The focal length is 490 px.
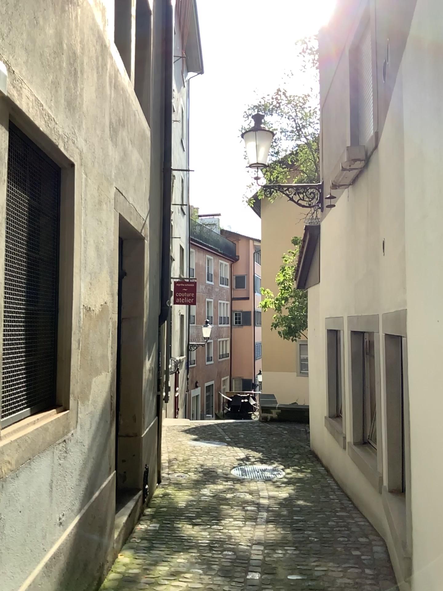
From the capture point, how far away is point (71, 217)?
2.67m

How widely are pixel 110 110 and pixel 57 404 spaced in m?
2.15

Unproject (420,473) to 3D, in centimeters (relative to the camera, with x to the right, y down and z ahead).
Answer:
(86, 78, 215)

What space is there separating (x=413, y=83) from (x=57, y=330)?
209cm

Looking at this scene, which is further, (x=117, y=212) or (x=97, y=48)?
(x=117, y=212)

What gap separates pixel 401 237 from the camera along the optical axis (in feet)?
9.27

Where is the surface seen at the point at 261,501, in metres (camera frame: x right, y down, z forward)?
(0.38, 2.05, 4.87)

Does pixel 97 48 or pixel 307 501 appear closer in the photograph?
pixel 97 48

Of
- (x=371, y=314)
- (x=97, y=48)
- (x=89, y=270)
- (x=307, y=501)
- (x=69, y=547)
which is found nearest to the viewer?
(x=69, y=547)

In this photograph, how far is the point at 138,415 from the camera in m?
4.68

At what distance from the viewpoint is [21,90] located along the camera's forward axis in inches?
77.0

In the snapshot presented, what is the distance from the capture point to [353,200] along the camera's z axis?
496 centimetres

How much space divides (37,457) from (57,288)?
0.85 metres

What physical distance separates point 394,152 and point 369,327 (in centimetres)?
157

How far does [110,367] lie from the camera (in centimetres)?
337

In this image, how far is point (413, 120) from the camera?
7.57 feet

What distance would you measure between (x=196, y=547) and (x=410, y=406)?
230 cm

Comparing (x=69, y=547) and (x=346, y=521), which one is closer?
(x=69, y=547)

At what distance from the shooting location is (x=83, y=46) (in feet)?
9.35

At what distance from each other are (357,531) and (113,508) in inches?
79.8

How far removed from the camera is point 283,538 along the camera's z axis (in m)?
3.94

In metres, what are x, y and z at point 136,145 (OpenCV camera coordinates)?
(-0.77, -1.33, 4.41)

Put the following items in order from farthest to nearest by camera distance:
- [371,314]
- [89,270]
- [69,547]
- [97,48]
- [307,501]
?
[307,501] → [371,314] → [97,48] → [89,270] → [69,547]
